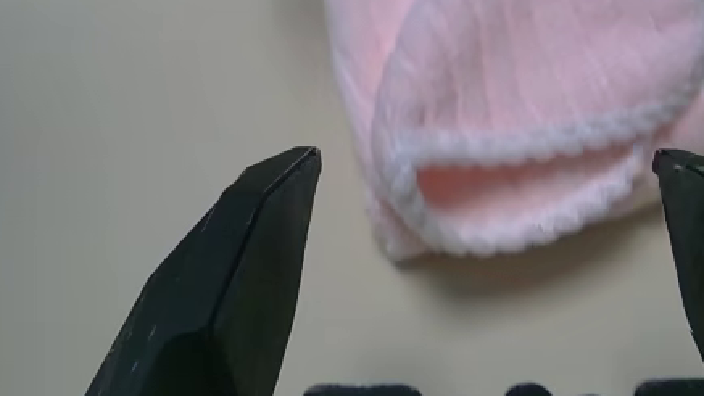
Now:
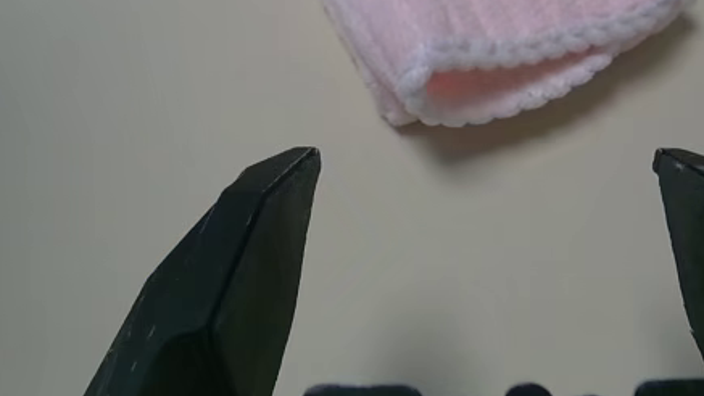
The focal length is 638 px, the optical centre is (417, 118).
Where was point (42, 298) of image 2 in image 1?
out of view
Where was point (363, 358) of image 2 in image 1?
out of view
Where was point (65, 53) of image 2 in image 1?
[79, 114]
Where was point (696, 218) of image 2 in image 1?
on the gripper
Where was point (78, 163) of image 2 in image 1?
[62, 246]
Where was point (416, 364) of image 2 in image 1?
out of view
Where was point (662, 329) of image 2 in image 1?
out of view
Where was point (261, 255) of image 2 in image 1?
on the gripper
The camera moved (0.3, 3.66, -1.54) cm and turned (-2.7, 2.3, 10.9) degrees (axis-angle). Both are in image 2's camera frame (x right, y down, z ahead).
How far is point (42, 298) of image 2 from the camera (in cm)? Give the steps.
Match in image 1: out of view, so can't triangulate
Estimated depth ≈ 18.0 cm
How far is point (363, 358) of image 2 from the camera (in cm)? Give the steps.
Match in image 1: out of view, so can't triangulate
Estimated depth ≈ 17.2 cm
